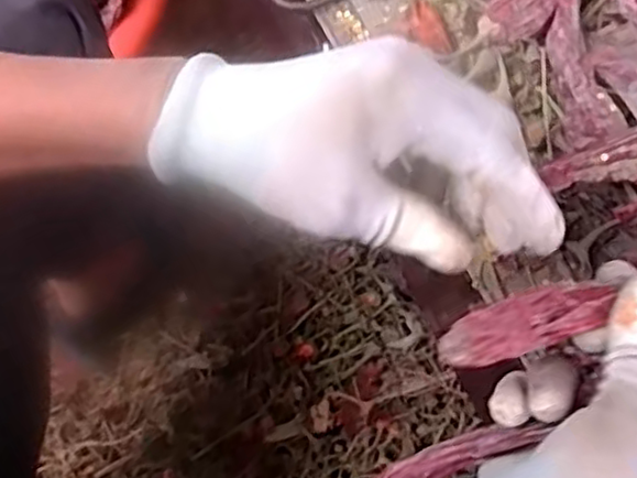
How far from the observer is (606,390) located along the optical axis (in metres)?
0.27

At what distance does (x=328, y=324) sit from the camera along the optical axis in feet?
2.19

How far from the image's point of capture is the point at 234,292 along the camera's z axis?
0.70m

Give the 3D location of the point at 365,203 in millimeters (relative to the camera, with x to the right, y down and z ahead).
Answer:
(18, -13, 270)

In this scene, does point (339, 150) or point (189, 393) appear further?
point (189, 393)

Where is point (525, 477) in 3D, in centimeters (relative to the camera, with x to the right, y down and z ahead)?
(7.7, 8.9, 27.0)

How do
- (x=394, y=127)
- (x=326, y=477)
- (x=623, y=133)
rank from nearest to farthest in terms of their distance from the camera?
1. (x=394, y=127)
2. (x=623, y=133)
3. (x=326, y=477)

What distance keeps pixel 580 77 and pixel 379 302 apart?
0.33 metres

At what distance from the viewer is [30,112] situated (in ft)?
0.94

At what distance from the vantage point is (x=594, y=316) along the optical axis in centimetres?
28.7

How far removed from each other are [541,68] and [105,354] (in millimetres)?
491

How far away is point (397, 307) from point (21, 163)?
0.43m

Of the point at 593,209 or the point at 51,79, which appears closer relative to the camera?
the point at 51,79

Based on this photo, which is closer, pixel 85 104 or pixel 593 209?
pixel 85 104

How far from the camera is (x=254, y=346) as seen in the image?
26.26 inches

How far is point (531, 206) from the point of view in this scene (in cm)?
26.5

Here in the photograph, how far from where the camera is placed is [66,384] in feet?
2.49

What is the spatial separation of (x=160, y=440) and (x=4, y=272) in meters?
0.30

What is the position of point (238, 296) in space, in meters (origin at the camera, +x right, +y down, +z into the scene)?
(-0.076, 0.055, 0.694)

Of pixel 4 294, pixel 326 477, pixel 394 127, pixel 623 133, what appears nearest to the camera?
pixel 394 127

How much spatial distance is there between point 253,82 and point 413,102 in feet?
0.22

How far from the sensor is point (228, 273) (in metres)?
0.71

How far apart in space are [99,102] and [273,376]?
1.333 feet
